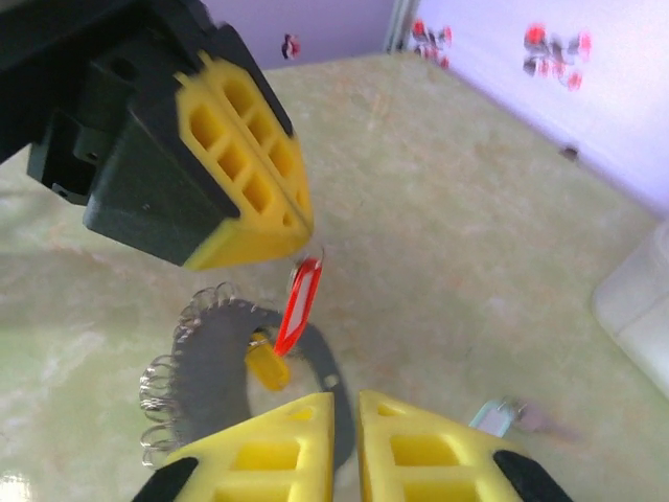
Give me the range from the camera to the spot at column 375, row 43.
80.5 centimetres

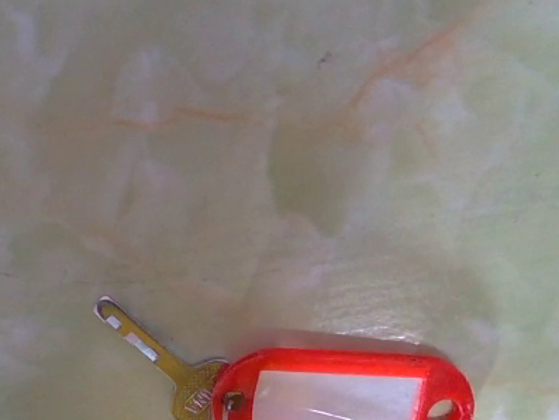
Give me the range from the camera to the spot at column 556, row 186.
10.3 centimetres

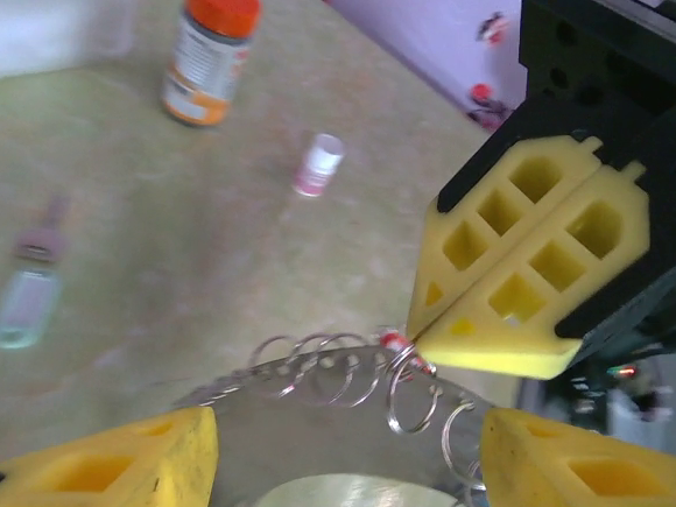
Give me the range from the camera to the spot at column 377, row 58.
63.5 centimetres

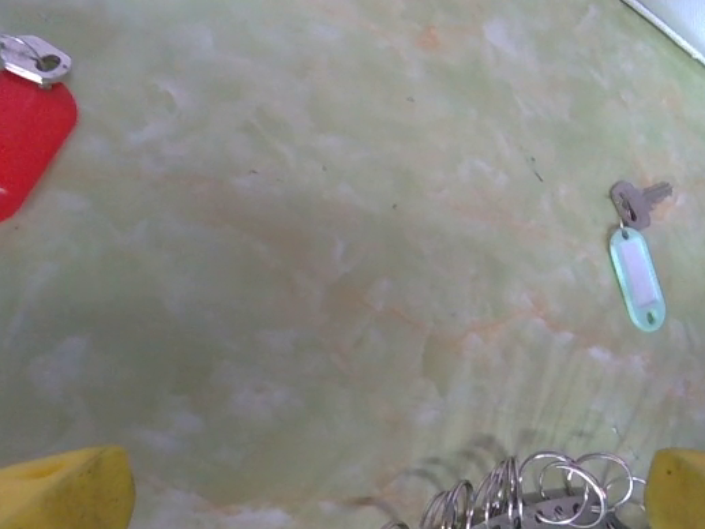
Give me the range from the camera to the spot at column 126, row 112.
15.7 centimetres

